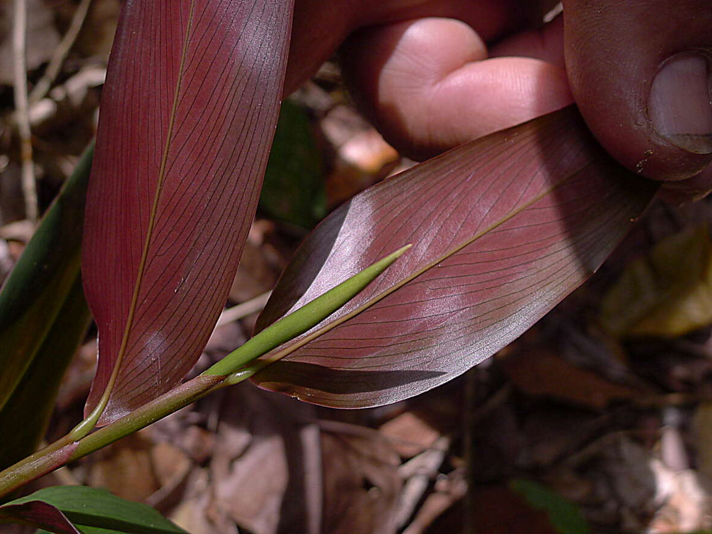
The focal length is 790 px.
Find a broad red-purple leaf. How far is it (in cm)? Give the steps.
Pixel: (455, 261)
Edges: (258, 383), (612, 159)
Size in pixels = √((612 - 258)² + (383 - 159)²) = 419 px
Actual size ≈ 5.8 cm
Distance from the camera = focal length · actual size / size in pixels = 790 · 5.8 / 419 = 10.9 cm
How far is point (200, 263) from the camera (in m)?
0.10
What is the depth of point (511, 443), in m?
0.19
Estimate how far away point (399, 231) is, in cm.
10.9
